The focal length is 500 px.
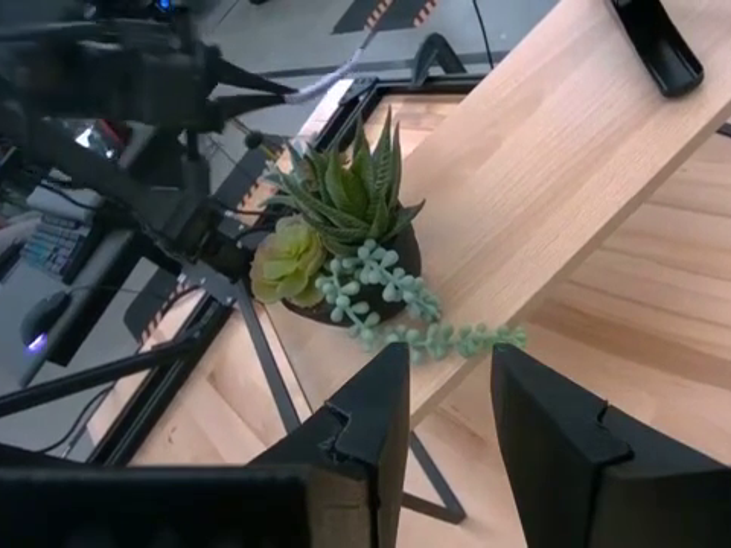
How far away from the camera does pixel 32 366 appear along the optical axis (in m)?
0.984

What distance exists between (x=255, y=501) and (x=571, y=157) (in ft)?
1.092

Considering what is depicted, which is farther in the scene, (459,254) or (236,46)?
(236,46)

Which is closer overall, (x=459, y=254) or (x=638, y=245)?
(x=459, y=254)

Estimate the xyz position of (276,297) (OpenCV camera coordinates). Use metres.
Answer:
(-0.055, 0.015, 0.319)

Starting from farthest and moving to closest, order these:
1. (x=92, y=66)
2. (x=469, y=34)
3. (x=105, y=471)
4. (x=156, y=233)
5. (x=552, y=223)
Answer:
(x=469, y=34), (x=156, y=233), (x=92, y=66), (x=552, y=223), (x=105, y=471)

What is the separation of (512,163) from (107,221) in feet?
3.282

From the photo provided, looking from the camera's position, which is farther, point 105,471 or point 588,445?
point 588,445

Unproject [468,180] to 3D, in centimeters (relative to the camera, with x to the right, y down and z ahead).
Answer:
(7.9, -7.1, 37.1)

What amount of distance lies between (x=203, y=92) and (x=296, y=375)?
9.06 inches

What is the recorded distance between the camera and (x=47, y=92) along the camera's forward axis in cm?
37.4

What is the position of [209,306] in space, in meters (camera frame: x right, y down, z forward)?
(-0.238, 0.051, 0.785)

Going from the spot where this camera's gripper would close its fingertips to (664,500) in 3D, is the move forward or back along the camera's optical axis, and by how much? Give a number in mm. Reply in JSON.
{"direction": "back", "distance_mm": 62}

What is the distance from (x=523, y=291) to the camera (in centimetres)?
29.0

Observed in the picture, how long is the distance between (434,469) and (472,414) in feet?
0.191

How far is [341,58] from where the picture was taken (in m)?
3.389

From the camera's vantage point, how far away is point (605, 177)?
11.61 inches

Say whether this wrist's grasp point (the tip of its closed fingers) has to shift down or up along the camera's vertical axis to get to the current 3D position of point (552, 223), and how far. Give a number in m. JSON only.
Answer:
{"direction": "up", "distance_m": 0.052}

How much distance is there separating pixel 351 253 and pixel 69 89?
251mm

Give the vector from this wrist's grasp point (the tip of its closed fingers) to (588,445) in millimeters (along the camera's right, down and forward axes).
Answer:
(9, 3, -46)

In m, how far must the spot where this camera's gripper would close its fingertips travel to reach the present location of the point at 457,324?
0.200

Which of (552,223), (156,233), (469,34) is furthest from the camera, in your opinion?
(469,34)

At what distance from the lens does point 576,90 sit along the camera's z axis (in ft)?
1.143

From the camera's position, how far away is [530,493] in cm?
8.0

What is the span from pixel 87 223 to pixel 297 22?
12.658 ft

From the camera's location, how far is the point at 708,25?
307mm

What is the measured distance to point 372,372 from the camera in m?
0.088
